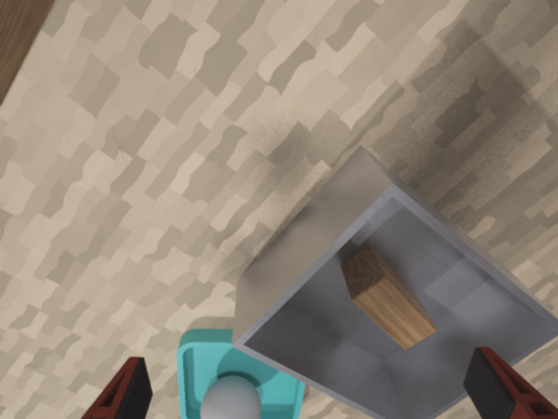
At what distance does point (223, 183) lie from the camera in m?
0.31

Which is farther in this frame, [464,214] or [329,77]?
[464,214]

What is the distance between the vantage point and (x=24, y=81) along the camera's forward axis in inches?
10.52

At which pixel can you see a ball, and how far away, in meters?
(231,400), 0.370 meters

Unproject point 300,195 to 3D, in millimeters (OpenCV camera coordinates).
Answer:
(19, -12, 321)

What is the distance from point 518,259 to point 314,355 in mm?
229

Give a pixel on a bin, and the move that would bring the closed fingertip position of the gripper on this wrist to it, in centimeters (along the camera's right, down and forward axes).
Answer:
[348, 337], offset (6.9, 9.9, 30.2)

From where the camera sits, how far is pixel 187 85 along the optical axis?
0.27m

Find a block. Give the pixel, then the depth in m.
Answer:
(386, 298), 0.310 m

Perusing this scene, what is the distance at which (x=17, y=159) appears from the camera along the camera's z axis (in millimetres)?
294

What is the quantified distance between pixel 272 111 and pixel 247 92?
0.97 inches

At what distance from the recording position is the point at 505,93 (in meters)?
0.29

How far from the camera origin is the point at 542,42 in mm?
271

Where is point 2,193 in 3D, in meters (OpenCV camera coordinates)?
(-0.237, -0.014, 0.306)

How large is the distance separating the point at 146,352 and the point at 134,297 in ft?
0.26

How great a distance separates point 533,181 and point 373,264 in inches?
6.45

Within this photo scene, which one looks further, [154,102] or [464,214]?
[464,214]

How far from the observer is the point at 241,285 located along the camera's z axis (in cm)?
34.3

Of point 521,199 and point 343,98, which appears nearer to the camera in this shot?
point 343,98

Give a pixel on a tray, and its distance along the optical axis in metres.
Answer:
(231,363), 0.410 metres

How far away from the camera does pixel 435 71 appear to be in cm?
27.7
